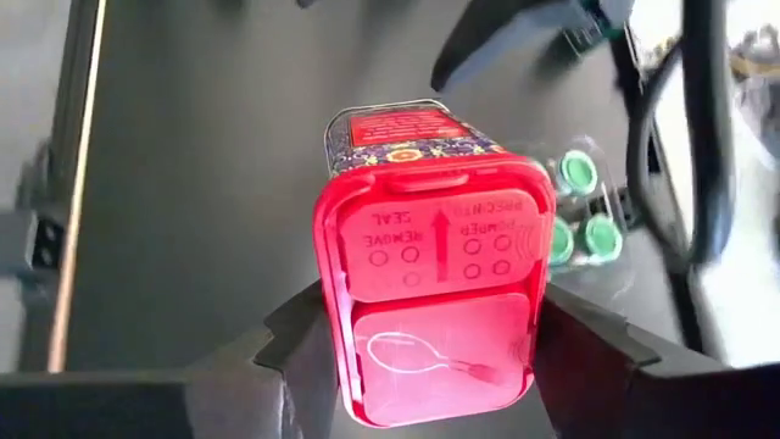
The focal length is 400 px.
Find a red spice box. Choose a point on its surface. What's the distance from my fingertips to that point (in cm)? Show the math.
Where the fingertips would meet: at (431, 288), depth ≈ 10.9 cm
Red spice box: at (427, 293), depth ≈ 8.2 cm
Ahead = object depth - fingertip depth = 8.2 - 10.9 = -2.7 cm
Right of the fingertips ≈ -0.3 cm
Down from the fingertips ≈ -0.4 cm
Distance = √(ahead² + right² + down²) = √((-2.7)² + (-0.3)² + (-0.4)²) = 2.7 cm
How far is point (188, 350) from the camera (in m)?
0.342
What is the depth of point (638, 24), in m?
0.684
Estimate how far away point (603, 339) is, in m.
0.069
